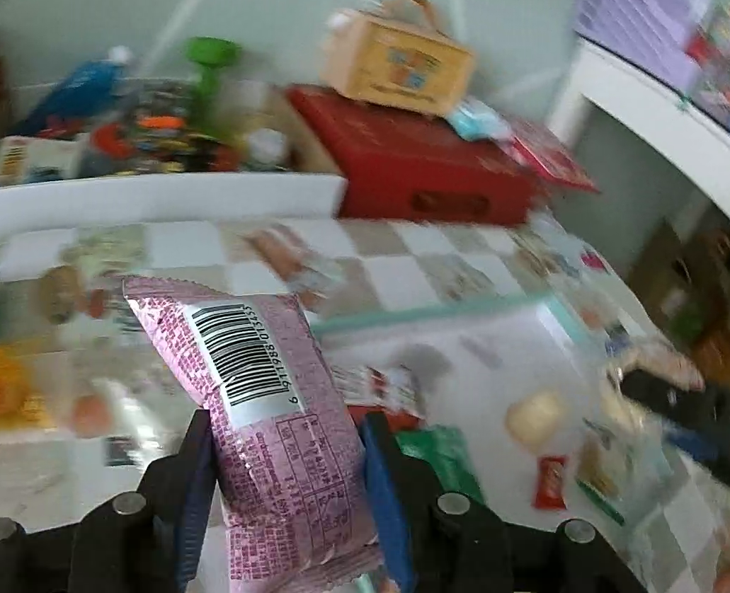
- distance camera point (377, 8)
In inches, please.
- Approximately 22 inches.
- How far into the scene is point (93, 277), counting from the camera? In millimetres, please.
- Approximately 280 millimetres.
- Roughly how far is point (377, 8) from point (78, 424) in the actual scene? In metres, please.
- The distance is about 0.64 metres.
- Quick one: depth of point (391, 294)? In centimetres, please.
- That's 38 centimetres.
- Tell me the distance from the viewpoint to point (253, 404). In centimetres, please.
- Looks like 11 centimetres.
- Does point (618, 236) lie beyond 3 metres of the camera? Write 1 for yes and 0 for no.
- 0
